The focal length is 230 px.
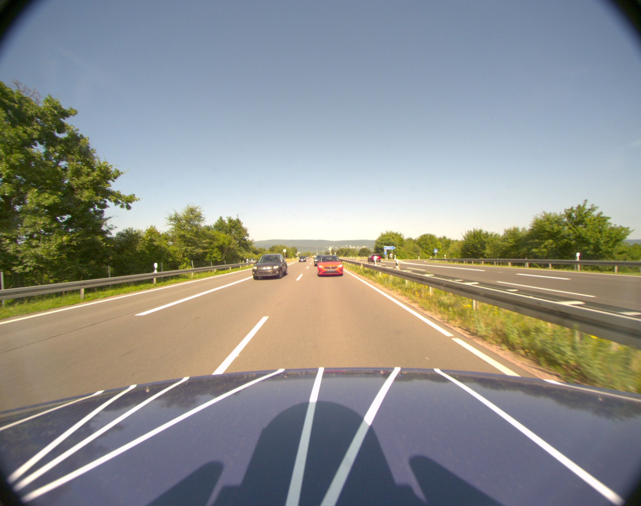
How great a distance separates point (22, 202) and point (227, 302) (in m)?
10.9

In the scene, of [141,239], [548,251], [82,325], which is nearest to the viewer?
[82,325]

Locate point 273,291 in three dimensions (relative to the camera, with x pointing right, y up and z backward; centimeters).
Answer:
(-219, -162, -1018)

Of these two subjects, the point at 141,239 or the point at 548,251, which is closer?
the point at 141,239

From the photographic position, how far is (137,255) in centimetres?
1641

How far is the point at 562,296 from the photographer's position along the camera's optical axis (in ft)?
26.5

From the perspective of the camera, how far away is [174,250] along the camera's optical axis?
2000 cm

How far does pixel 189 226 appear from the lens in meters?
21.0

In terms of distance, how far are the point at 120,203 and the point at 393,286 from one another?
1402 cm

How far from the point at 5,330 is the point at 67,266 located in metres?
5.92

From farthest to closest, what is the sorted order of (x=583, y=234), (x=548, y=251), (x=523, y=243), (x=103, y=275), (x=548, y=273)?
1. (x=523, y=243)
2. (x=548, y=251)
3. (x=583, y=234)
4. (x=548, y=273)
5. (x=103, y=275)

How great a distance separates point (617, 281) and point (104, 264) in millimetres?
28246

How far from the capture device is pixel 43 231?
8967 mm

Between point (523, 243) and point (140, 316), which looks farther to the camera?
point (523, 243)

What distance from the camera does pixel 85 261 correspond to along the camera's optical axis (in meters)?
12.7

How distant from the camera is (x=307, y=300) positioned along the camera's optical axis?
8.06 meters

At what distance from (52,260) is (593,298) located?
20.6 metres

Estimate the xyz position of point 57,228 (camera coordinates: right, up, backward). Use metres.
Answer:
(-11.07, 1.12, -9.44)

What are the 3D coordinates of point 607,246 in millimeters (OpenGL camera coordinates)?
(23244, 717, -18332)

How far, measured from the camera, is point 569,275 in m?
13.2

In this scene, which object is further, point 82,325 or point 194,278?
point 194,278

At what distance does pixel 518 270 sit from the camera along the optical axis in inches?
653

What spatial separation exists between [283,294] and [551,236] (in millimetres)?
27636
